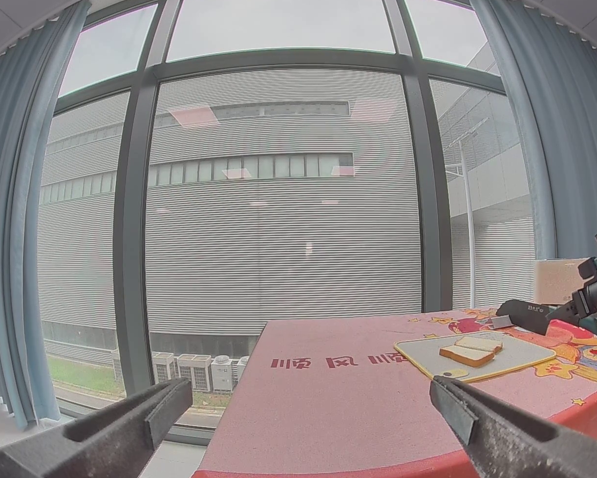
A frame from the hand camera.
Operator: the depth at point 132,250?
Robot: The z-distance from the camera to point 132,250 is 109.2 centimetres.
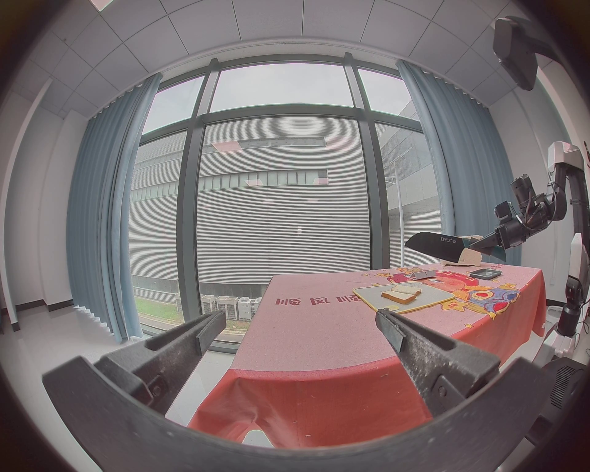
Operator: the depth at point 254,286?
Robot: The z-distance from the camera to point 254,286 is 118.2 centimetres.
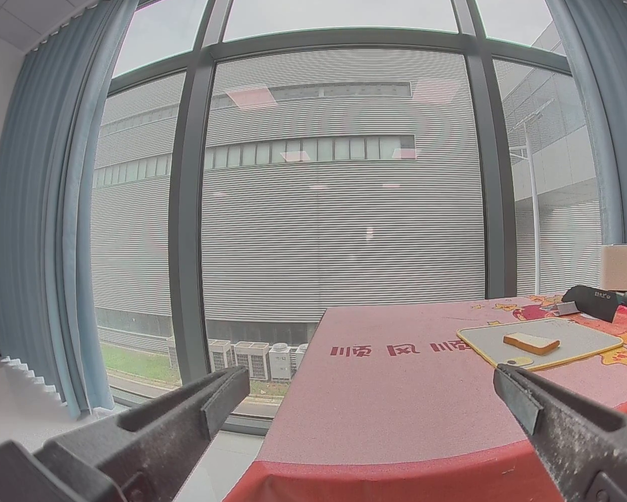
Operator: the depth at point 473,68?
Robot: The z-distance from the camera to point 473,68 is 100.0 centimetres.
